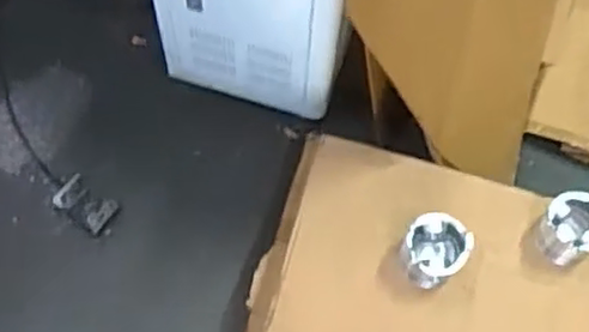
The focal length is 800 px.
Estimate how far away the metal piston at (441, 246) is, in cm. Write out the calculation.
Edge pixels: (435, 212), (435, 289)
True size ≈ 11.9 cm
Size in pixels = 289 - 212 = 77 px
Distance = focal length · true size / size in pixels = 800 · 11.9 / 77 = 123.6 cm
